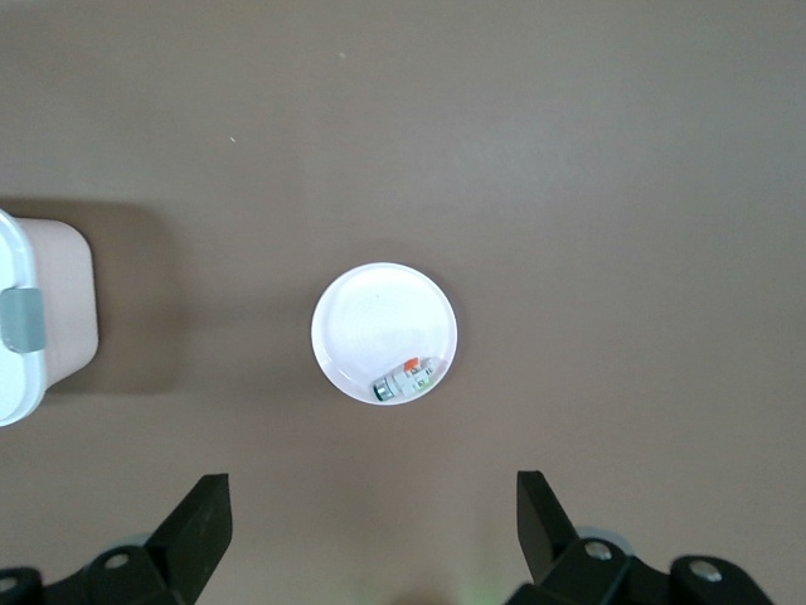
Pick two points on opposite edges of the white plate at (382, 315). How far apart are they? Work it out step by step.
Real size ≈ 18.4 cm
Edge pixels: (311, 334), (456, 334)
Apparent size = 456 - 311 = 145 px
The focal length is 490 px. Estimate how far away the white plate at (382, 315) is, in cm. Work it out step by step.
Depth = focal length · real size / apparent size = 490 · 18.4 / 145 = 62.2 cm
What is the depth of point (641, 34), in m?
0.56
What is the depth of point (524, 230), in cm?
60.3
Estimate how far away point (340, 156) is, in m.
0.59
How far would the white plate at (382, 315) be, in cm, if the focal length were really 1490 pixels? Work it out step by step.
Depth = focal length · real size / apparent size = 1490 · 18.4 / 145 = 189.1 cm
